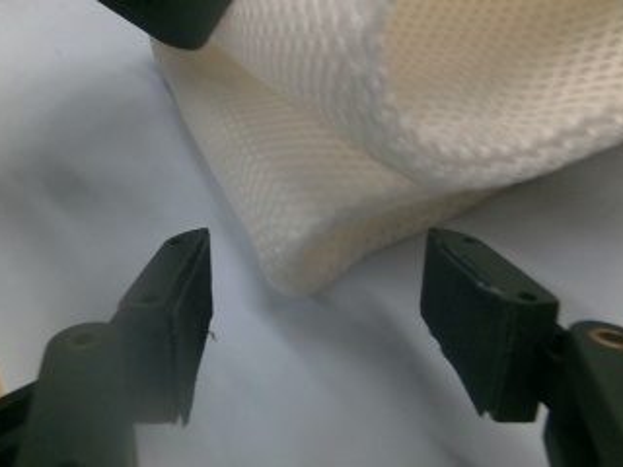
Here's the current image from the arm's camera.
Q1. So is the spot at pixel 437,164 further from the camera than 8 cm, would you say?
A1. yes

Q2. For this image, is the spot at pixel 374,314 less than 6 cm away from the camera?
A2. no

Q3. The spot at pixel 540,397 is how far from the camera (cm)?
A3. Somewhere near 7.2 cm.

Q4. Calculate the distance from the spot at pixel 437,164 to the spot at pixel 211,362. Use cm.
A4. My estimate is 8.6 cm.

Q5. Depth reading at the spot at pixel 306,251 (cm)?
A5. Somewhere near 10.3 cm.

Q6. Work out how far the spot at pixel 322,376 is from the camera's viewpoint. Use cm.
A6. I'd estimate 12.1 cm.

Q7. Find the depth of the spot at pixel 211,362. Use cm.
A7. Close to 12.8 cm.

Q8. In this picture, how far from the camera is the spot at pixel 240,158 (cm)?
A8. I'd say 13.4 cm.

